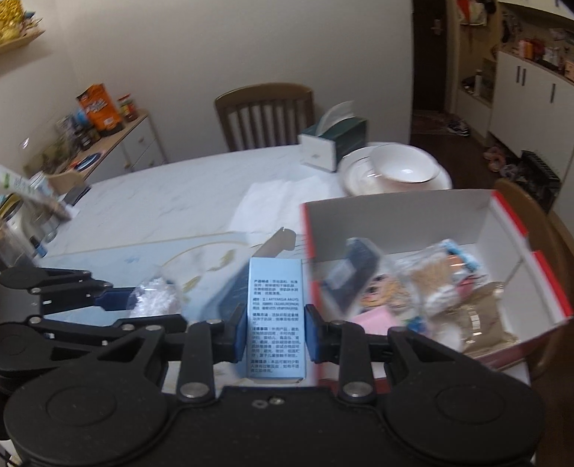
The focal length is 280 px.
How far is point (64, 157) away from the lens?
2.776ft

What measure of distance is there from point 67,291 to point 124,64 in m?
1.328

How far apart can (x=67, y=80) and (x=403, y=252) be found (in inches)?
61.35

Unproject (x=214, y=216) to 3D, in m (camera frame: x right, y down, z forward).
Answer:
(-0.135, -0.032, 0.504)

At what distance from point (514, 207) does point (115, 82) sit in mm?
1599

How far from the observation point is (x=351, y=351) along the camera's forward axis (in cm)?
7.8

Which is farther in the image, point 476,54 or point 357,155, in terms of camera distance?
point 476,54

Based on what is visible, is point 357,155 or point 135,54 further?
point 135,54

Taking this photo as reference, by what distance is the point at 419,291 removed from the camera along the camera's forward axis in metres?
0.291

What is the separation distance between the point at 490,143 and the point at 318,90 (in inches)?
76.92

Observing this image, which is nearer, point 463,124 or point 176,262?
point 176,262

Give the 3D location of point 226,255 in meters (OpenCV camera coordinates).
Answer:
(-0.095, 0.035, 0.430)

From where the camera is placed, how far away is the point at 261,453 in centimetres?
3.6

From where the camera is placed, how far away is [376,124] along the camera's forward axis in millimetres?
1250

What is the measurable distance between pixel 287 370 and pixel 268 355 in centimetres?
1.2

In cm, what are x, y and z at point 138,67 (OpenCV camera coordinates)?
(-69.0, -79.1, 99.5)

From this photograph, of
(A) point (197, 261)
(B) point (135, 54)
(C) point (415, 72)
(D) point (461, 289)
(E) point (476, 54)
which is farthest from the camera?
(C) point (415, 72)

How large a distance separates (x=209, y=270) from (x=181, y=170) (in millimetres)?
369

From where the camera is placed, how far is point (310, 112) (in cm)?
109.9

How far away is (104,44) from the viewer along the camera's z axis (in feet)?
2.849

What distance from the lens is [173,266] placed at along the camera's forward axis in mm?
425

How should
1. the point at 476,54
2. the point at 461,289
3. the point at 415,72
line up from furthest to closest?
1. the point at 415,72
2. the point at 476,54
3. the point at 461,289

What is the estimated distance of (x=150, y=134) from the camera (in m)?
1.188
